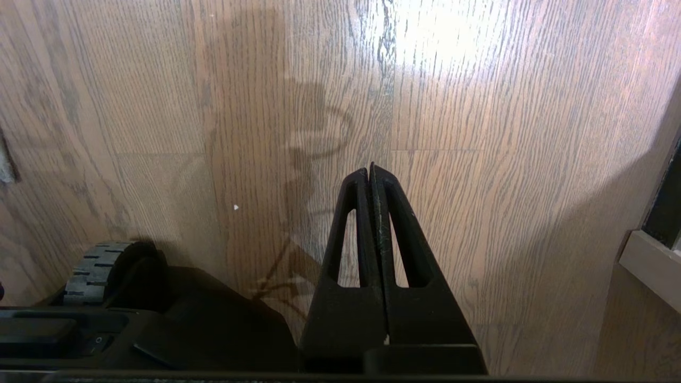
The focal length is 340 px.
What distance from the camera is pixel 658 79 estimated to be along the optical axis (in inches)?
16.41

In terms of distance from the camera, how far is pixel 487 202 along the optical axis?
49.3 cm

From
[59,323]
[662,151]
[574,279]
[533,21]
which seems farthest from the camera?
[574,279]

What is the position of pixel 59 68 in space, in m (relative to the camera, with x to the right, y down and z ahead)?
(-0.357, -0.150, 0.432)

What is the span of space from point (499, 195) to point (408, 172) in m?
0.136

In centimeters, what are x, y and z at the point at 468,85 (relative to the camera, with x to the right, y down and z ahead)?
(15.9, -12.9, 43.1)

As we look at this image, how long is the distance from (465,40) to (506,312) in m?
0.435

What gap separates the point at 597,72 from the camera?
1.367ft

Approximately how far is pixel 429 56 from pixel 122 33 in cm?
37.3

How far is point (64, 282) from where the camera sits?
22.40 inches

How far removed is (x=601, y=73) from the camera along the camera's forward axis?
0.417 metres

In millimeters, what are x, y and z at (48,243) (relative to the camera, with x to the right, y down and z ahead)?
(-463, 89, 537)

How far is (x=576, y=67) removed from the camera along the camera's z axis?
1.365 ft

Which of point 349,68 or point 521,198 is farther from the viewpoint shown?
point 521,198

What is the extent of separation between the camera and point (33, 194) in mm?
503

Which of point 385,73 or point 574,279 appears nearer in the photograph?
point 385,73

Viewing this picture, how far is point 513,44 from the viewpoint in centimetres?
41.1

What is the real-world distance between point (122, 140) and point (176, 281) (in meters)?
0.232

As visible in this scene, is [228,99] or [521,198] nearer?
[228,99]

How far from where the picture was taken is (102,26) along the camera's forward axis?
1.352 feet

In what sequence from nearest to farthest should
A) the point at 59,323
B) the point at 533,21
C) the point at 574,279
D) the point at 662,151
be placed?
the point at 59,323 < the point at 533,21 < the point at 662,151 < the point at 574,279

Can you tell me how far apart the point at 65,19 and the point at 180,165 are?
0.212 meters

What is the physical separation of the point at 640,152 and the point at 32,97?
80.3cm
